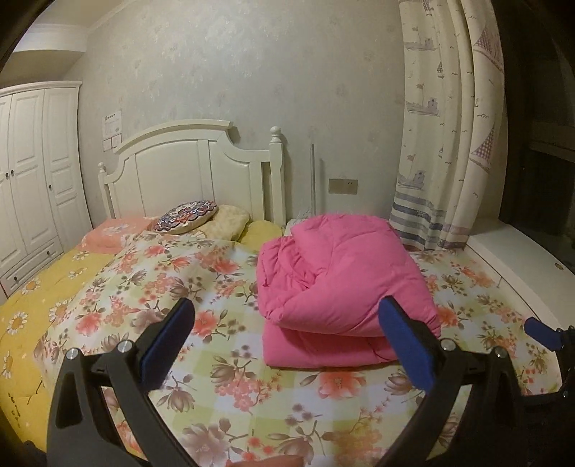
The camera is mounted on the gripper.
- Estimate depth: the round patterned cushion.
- 41.7in
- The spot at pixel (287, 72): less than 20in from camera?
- nope
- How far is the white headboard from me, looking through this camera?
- 50.3in
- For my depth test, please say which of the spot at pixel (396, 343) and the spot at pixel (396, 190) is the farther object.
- the spot at pixel (396, 190)
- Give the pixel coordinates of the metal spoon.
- not in the image
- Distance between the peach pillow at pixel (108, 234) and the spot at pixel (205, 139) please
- 35.5in
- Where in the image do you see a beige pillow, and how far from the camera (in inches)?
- (230, 221), 45.8in
